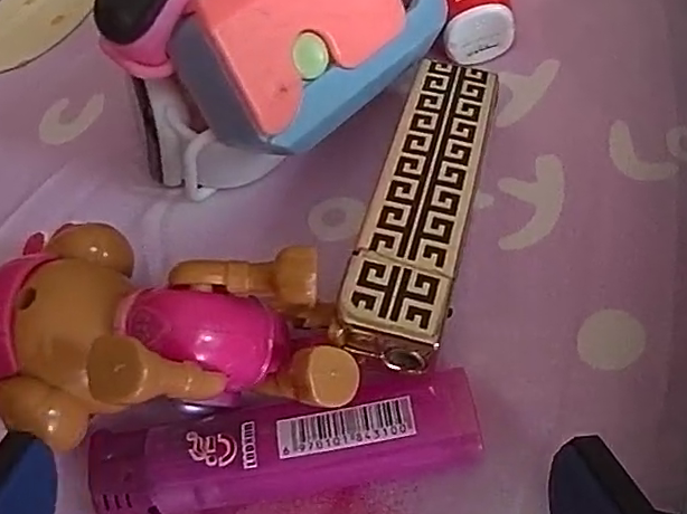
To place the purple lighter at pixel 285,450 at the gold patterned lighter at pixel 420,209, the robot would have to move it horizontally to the right in the image.
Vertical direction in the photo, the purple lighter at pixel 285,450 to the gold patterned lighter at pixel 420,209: up.
